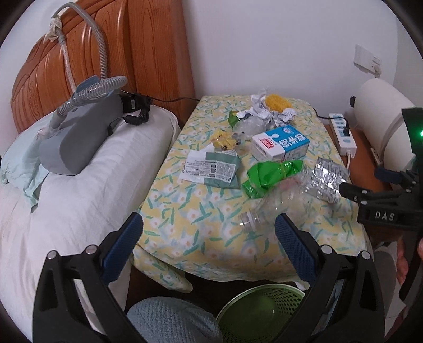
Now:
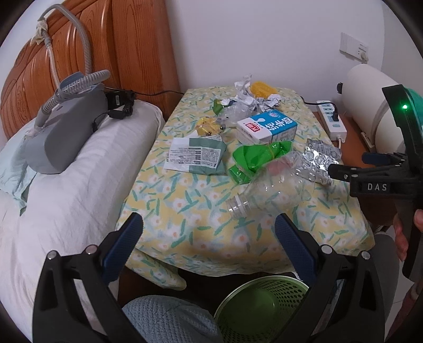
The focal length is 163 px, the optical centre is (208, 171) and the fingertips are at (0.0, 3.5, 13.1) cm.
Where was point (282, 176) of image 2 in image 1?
[292, 193]
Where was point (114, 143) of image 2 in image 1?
[130, 149]
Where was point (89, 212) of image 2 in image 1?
[105, 217]
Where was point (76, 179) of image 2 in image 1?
[91, 184]
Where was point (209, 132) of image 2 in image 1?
[225, 146]
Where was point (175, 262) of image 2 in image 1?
[185, 267]
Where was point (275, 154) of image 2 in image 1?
[286, 172]
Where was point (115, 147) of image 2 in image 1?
[131, 153]
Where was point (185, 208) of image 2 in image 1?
[198, 219]
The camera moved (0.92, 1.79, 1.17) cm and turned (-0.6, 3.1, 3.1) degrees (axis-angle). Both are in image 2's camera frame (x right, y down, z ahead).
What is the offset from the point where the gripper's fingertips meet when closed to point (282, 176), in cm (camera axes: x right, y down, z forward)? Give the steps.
In image 1: (292, 193)
Lens distortion: too large to triangulate
Depth ≈ 23.2 cm
Right of the camera ≈ 11.3 cm
Down from the camera ≈ 0.6 cm
Offset = (right, down, depth) - fingertips = (11.3, 0.6, 23.2) - (0.0, 3.5, 13.1) = (11.3, -2.9, 10.1) cm
Between the fingers? no
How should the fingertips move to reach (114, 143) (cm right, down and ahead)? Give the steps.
In image 1: (130, 149)
Lens distortion: too large to triangulate
Depth ≈ 27.7 cm
Right of the camera ≈ -18.4 cm
Down from the camera ≈ -5.6 cm
Offset = (right, down, depth) - fingertips = (-18.4, -5.6, 27.7) - (0.0, 3.5, 13.1) = (-18.4, -9.1, 14.6) cm
Between the fingers? no
